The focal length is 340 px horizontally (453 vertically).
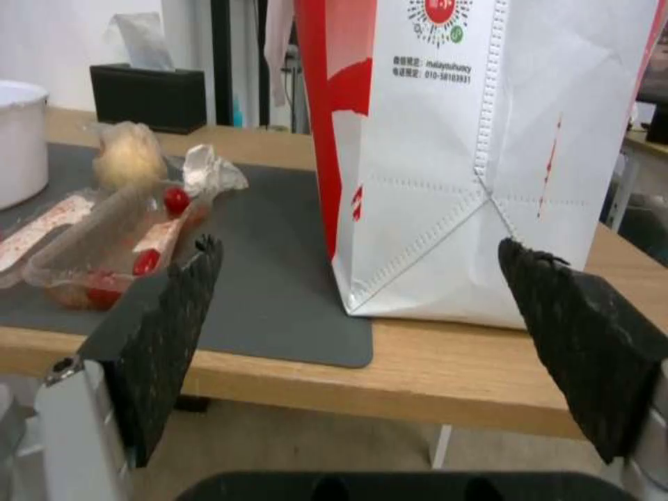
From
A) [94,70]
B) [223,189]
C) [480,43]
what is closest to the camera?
[480,43]

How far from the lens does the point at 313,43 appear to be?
27.3 cm

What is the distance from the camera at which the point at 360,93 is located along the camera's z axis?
0.847 ft

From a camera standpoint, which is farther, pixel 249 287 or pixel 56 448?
pixel 249 287

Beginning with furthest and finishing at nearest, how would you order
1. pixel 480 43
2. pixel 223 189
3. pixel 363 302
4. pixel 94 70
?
1. pixel 94 70
2. pixel 223 189
3. pixel 363 302
4. pixel 480 43

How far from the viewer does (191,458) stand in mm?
1042

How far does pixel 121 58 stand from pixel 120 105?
0.517 ft

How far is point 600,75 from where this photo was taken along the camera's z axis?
242 millimetres

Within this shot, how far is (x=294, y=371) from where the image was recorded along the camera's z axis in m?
0.26

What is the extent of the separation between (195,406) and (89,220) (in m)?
0.97

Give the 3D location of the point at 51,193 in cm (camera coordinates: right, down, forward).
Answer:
(-38.9, -5.9, 45.8)

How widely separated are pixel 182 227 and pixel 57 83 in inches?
30.37

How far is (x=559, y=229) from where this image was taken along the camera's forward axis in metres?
0.28

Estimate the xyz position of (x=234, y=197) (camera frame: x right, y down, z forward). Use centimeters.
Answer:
(-14.8, -5.9, 49.8)

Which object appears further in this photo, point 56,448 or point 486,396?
point 486,396

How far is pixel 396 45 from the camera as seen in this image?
0.24m

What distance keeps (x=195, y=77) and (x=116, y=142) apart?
37.0cm

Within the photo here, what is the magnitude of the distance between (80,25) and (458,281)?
39.02 inches

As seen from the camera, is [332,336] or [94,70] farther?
[94,70]

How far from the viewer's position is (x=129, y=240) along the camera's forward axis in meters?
0.37

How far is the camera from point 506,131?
25.4cm

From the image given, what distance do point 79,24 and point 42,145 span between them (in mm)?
534

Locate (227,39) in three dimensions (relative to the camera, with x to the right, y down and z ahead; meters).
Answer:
(-0.303, -0.447, 0.944)
